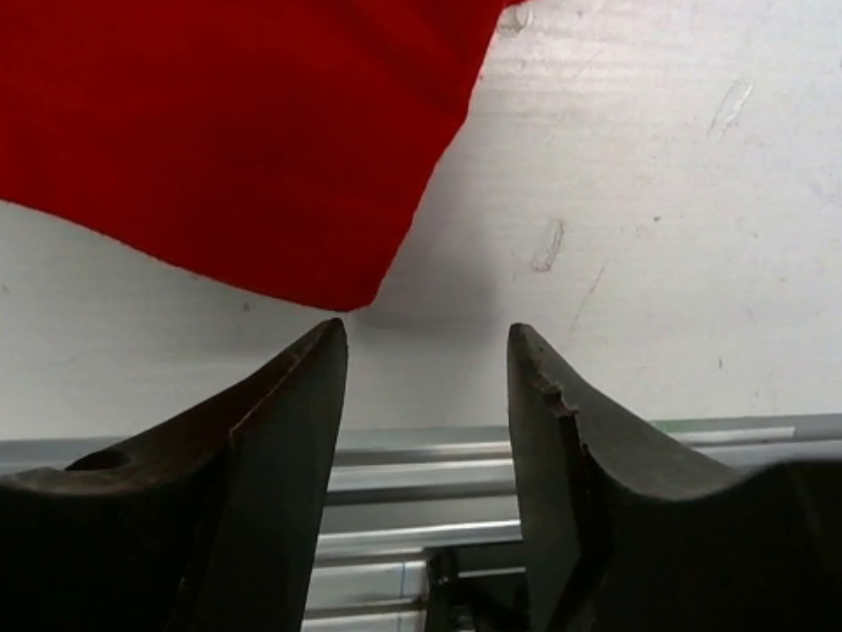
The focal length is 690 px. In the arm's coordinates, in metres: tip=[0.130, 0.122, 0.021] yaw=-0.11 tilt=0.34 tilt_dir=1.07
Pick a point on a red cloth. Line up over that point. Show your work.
Red cloth: at (195, 44)
Spot straight below the gripper: (420, 307)
Error right in the picture ≈ -0.038 m
Error up in the picture ≈ 0.063 m
Picture right, in the arm's axes = (cos(yaw), sin(yaw)) = (cos(-0.11), sin(-0.11)) = (0.994, -0.110)
Picture up, in the arm's axes = (-sin(yaw), cos(yaw)) = (0.110, 0.994)
Move = error right × picture right + error up × picture up = -0.038 × (0.994, -0.110) + 0.063 × (0.110, 0.994) = (-0.031, 0.067) m
Target = tip + move = (0.130, 0.122) + (-0.031, 0.067) = (0.099, 0.189) m
Length of the move = √((-0.031)² + 0.067²) = 0.074 m
Lined up before moving (within 0.02 m)? 0.074 ≥ 0.02, so no
